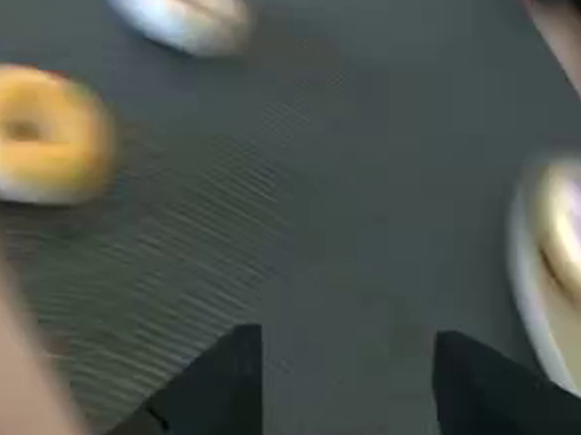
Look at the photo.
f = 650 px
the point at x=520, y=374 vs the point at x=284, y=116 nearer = the point at x=520, y=374
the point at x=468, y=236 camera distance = 0.411 metres
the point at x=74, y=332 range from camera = 0.228 metres
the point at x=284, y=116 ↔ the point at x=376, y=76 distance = 0.102 metres
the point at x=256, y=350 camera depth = 0.096 metres
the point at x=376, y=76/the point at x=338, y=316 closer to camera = the point at x=338, y=316
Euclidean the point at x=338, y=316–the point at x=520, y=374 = 0.226 metres
